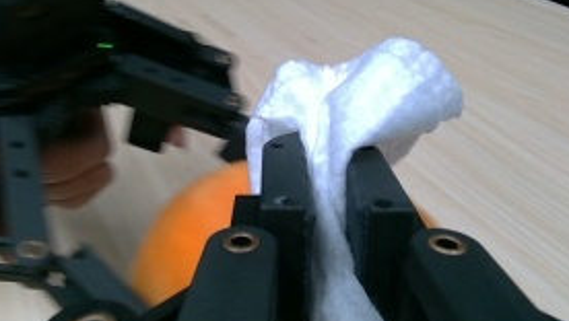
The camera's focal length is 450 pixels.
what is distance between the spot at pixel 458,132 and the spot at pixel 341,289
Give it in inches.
10.7 in

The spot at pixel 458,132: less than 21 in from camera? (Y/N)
Y

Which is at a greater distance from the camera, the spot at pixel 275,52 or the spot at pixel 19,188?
the spot at pixel 275,52

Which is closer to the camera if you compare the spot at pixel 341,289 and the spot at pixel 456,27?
the spot at pixel 341,289

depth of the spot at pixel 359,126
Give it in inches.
3.8 in

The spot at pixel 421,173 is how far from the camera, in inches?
11.6 in

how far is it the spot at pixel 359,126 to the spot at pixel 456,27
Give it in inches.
15.4 in

